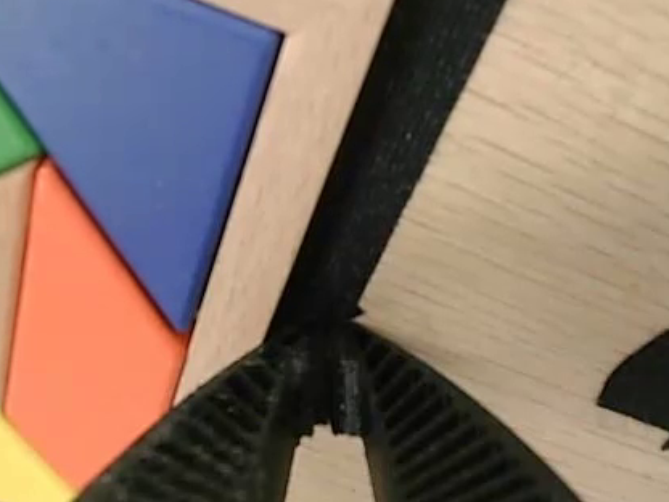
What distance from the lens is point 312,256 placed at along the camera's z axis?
11.2 cm

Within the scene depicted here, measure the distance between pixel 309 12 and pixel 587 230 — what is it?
0.051 m

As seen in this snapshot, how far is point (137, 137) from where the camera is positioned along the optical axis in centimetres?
9.8

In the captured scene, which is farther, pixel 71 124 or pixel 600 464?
pixel 600 464

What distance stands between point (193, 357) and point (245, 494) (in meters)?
0.036

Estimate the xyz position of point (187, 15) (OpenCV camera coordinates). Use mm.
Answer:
(-18, -28, 88)

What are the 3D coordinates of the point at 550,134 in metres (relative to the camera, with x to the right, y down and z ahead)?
(0.030, -0.016, 0.099)

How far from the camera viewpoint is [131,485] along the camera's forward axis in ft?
0.288

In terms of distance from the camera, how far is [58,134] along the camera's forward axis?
3.87 inches

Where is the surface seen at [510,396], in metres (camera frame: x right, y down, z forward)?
(0.030, 0.025, 0.123)

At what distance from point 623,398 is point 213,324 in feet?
0.226

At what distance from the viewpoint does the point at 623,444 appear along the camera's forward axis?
0.414 feet

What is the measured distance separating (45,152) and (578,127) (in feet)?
0.236

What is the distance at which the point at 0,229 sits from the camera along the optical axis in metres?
0.106

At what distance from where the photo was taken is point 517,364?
0.119 metres

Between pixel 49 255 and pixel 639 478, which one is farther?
pixel 639 478

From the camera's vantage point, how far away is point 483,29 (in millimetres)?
92

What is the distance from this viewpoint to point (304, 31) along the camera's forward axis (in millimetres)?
89

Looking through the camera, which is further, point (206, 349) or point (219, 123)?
point (206, 349)

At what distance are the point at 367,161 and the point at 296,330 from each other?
3.2cm
